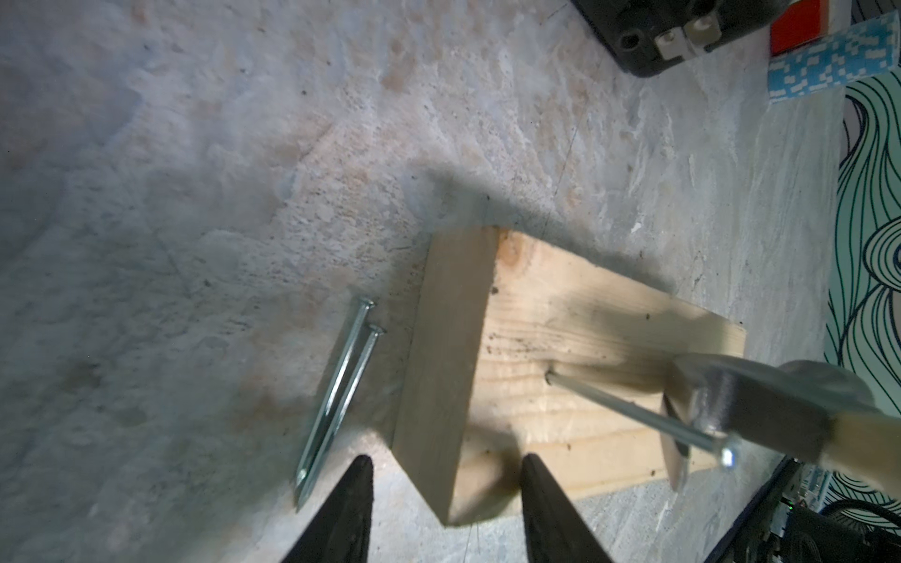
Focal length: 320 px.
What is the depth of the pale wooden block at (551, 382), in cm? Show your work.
Actual size: about 8.0 cm
Endpoints: (497, 514), (599, 267)
Size in pixels = sqrt((599 - 497)^2 + (514 - 267)^2) = 267 px
Distance from the camera = focal length * actual size / size in pixels = 320 * 8.0 / 267 = 9.6 cm
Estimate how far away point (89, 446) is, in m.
0.075
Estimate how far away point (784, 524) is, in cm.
35.0
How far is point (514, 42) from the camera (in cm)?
13.4
